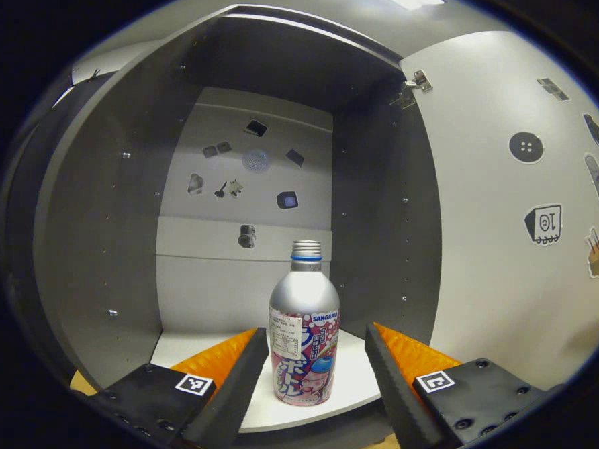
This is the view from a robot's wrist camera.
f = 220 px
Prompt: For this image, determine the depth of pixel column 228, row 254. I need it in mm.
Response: 368 mm

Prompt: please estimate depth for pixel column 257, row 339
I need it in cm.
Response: 12.3 cm

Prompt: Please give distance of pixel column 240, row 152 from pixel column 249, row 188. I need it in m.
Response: 0.097 m

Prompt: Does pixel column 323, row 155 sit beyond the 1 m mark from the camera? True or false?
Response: False

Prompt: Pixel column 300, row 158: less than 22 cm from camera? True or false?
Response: False

